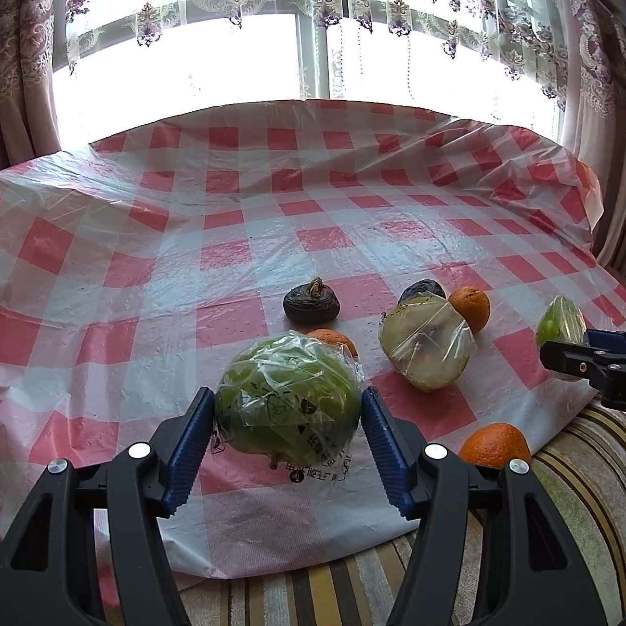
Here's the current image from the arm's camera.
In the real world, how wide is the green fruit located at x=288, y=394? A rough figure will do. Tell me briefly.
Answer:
Probably around 5 cm.
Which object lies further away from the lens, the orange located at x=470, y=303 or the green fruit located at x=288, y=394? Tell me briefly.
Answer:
Looks like the orange.
